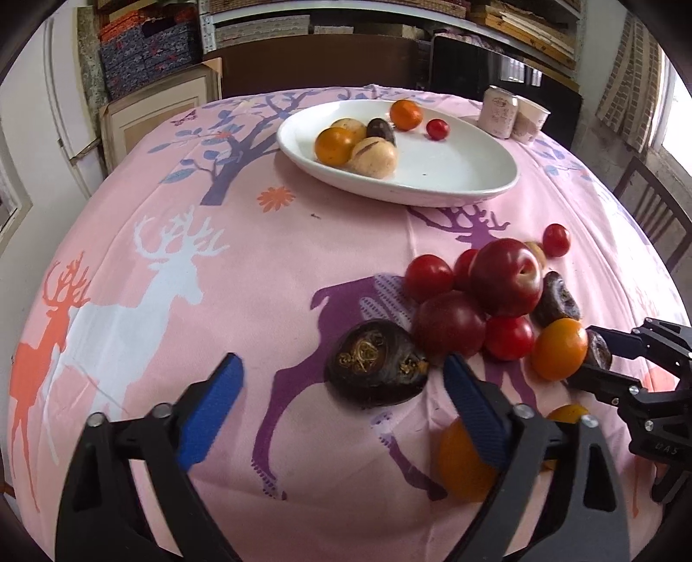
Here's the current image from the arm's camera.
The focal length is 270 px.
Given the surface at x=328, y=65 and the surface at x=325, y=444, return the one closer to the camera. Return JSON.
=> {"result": "surface at x=325, y=444"}
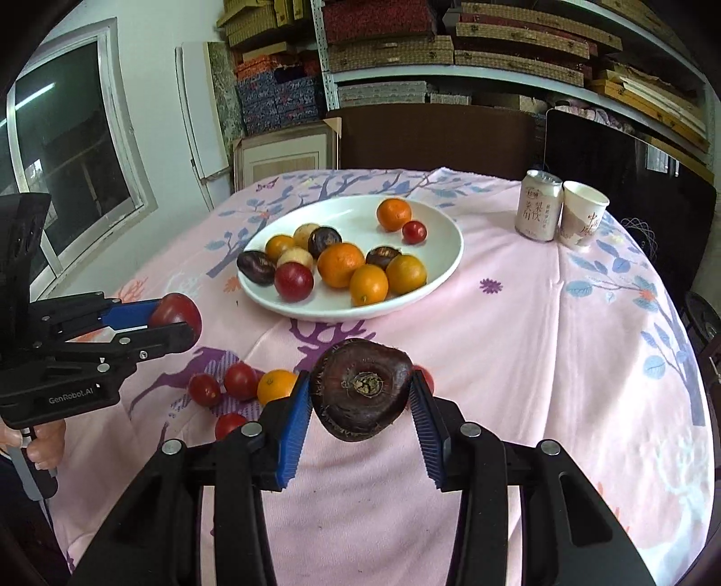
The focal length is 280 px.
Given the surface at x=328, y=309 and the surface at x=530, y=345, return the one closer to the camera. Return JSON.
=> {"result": "surface at x=530, y=345"}
